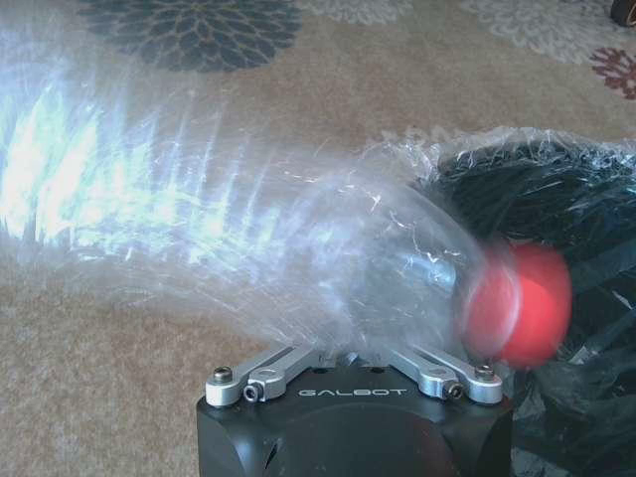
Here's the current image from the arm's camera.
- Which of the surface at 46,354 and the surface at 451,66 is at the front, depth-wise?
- the surface at 46,354
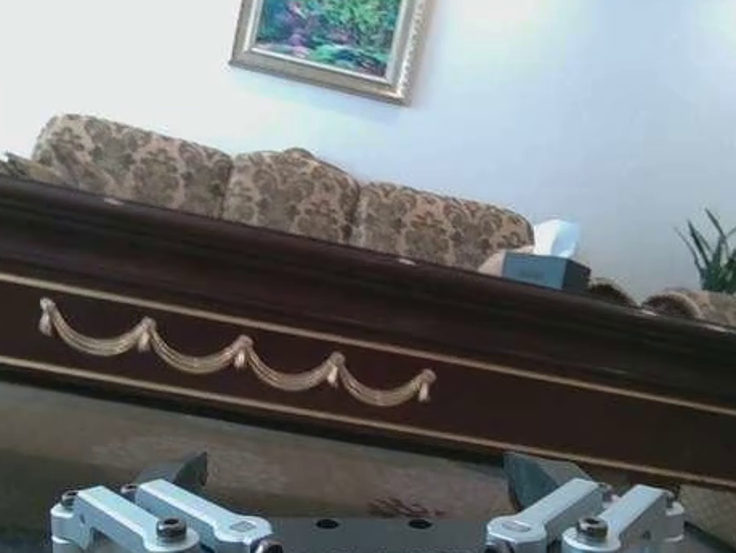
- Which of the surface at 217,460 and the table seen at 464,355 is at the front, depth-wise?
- the table seen at 464,355
